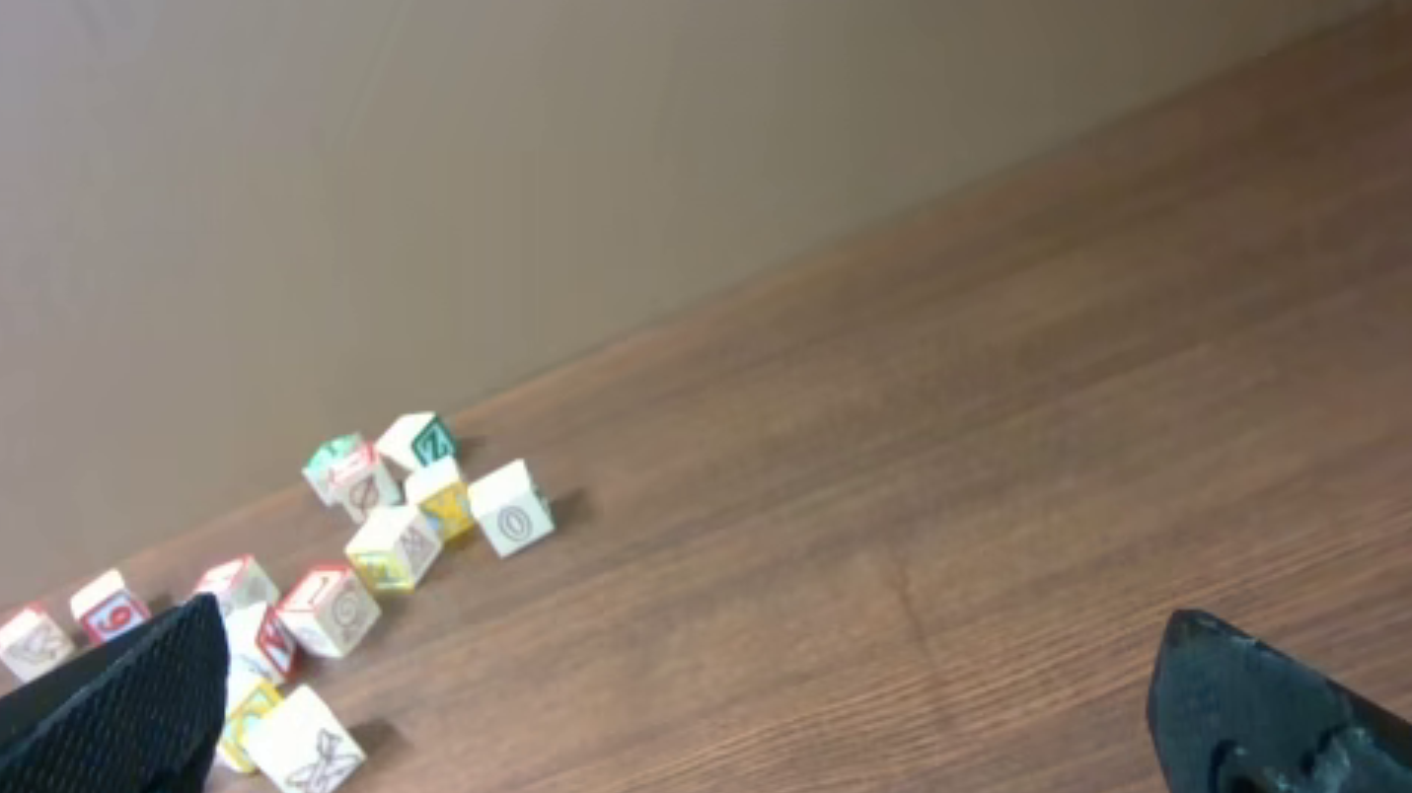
The cubes width?
(A) 178 millimetres
(B) 40 millimetres
(C) 85 millimetres
(D) 19 millimetres
=> B
How far back from the lens is the cubes?
(A) 1000 millimetres
(B) 461 millimetres
=> B
